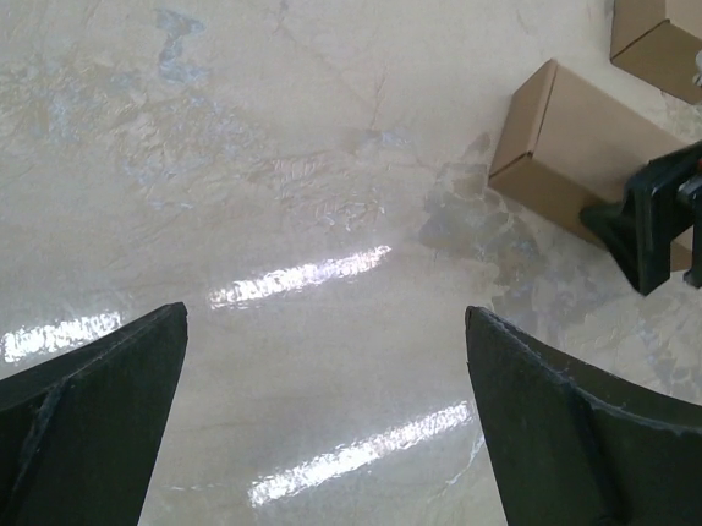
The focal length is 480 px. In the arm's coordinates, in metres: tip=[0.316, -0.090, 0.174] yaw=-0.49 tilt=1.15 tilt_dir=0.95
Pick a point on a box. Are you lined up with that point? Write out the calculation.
Box: at (571, 146)
Where the gripper would land, going straight down: (261, 346)
Gap right in the image ≈ 0.209 m
Gap up in the image ≈ 0.140 m
Image right, in the arm's axes = (cos(yaw), sin(yaw)) = (cos(-0.49), sin(-0.49)) = (0.882, -0.471)
Image up, in the arm's axes = (-sin(yaw), cos(yaw)) = (0.471, 0.882)
Move = gap right · image right + gap up · image up = 0.209 · (0.882, -0.471) + 0.140 · (0.471, 0.882) = (0.250, 0.025) m
New position = tip + move = (0.316, -0.090) + (0.250, 0.025) = (0.566, -0.065) m
Distance to move = √(0.250² + 0.025²) = 0.251 m
Lined up (within 0.02 m)? 0.251 ≥ 0.02, so no
